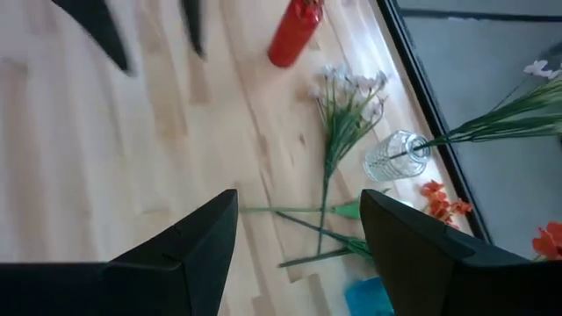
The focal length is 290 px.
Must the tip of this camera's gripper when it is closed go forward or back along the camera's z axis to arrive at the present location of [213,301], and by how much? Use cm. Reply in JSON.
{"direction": "back", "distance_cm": 3.1}

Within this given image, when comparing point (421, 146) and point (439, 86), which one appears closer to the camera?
point (421, 146)

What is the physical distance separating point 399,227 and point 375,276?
0.410m

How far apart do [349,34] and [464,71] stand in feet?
6.314

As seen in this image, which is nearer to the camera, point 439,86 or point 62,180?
point 62,180

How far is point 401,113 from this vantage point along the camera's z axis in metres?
0.550

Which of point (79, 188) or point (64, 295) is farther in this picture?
point (79, 188)

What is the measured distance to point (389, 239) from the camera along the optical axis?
8.5cm

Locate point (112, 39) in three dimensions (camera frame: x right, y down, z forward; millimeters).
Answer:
(-127, -88, 215)

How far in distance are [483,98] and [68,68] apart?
7.816ft

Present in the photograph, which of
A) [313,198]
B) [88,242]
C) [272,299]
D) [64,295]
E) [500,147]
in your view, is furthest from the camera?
[500,147]

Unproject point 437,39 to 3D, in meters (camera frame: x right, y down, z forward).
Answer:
(1.137, -0.838, 2.048)

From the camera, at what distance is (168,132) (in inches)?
15.97

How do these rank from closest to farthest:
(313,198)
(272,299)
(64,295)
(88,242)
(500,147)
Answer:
(64,295), (88,242), (272,299), (313,198), (500,147)

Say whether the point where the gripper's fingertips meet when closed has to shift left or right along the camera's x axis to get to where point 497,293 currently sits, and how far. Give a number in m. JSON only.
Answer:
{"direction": "right", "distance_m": 0.028}

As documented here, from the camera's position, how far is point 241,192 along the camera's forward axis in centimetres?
41.4

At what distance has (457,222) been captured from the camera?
50.5 centimetres

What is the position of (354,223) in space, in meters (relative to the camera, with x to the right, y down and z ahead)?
(0.117, 0.106, 0.452)

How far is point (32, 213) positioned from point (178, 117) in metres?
0.206

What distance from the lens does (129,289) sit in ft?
0.130

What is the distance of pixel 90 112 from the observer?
0.381 meters

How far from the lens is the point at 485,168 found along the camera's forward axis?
5.922ft

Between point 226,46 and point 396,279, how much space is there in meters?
0.466

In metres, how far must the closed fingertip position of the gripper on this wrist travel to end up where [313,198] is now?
0.342

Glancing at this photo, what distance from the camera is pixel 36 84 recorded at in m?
0.371

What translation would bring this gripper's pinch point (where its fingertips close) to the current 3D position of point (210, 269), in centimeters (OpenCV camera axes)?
(-2.9, 1.1, -3.5)

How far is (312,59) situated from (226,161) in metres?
0.252
